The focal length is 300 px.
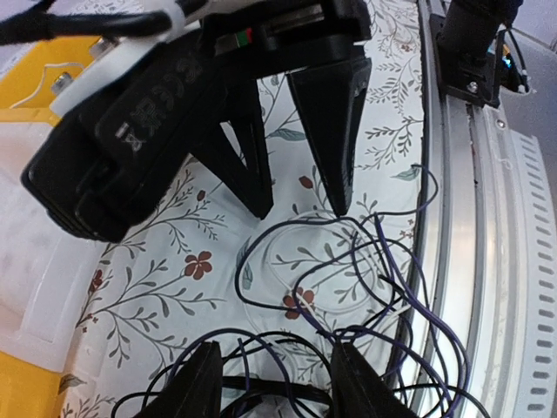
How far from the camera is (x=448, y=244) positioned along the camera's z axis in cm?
17.0

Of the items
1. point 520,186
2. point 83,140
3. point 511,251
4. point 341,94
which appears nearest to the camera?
point 83,140

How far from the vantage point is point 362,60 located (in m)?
0.105

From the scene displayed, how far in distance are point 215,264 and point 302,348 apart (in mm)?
69

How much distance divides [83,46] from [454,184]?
0.333m

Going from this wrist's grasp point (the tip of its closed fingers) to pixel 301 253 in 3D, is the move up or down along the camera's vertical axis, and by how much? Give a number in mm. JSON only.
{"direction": "up", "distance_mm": 23}

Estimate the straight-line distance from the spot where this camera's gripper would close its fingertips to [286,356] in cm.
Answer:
5.6

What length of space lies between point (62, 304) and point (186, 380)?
10.3 cm

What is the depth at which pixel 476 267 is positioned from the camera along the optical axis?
160mm

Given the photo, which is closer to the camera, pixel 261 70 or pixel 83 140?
pixel 83 140

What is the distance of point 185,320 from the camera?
0.153 meters

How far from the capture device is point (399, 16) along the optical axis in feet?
1.088

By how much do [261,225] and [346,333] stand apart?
0.265 feet

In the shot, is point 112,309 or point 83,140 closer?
point 83,140

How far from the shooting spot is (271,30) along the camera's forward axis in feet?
0.294

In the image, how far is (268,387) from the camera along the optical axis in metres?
0.130

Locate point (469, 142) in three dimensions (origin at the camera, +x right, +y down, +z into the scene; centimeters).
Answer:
(16.5, -5.3, 21.3)

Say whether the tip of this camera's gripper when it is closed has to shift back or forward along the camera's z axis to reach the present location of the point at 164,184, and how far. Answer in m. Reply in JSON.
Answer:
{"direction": "back", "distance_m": 0.037}

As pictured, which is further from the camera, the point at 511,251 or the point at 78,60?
the point at 78,60

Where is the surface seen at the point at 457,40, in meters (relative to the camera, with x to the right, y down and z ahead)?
(0.198, -0.180, 0.249)

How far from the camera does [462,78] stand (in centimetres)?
24.1

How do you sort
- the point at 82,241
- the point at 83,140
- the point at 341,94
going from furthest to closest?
the point at 82,241
the point at 341,94
the point at 83,140

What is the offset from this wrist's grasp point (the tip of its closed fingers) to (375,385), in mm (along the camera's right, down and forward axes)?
(25, -6, -30)

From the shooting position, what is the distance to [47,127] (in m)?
0.128

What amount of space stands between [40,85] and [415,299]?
0.358m

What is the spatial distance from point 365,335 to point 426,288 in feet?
0.155

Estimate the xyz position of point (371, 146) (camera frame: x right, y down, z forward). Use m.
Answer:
(0.071, -0.043, 0.211)
